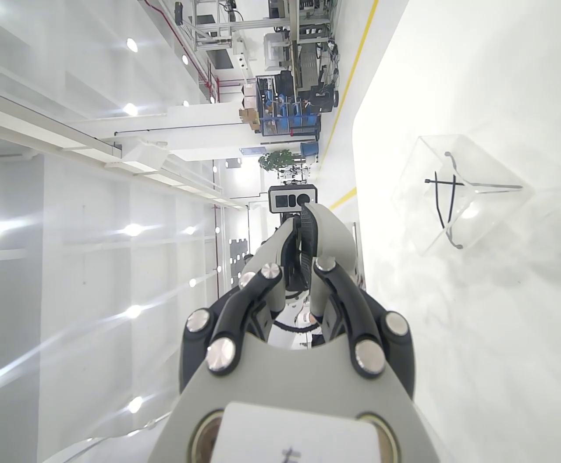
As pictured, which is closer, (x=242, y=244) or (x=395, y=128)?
(x=395, y=128)

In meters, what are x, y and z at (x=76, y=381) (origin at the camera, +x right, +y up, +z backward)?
(-3.441, -2.570, -3.008)

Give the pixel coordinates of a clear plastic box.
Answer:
[491,219]

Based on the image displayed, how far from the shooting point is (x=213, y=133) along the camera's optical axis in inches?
188.33

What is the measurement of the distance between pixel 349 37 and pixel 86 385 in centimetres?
648.5

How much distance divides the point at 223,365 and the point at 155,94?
6.458 m

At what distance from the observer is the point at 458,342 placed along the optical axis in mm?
211

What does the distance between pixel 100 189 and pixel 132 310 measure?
2568mm

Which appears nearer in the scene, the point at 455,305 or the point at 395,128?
the point at 455,305

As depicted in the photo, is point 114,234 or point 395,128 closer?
point 395,128

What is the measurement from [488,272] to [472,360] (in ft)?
0.315

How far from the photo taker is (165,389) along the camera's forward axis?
4231 millimetres

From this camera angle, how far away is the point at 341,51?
292.6 cm

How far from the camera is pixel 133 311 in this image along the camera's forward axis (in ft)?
12.964

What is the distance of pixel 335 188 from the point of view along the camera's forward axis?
13.244ft

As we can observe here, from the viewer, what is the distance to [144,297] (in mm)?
4210

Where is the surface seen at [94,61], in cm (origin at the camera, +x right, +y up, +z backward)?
(-387.1, 294.8, -369.1)

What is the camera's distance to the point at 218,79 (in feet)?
18.798
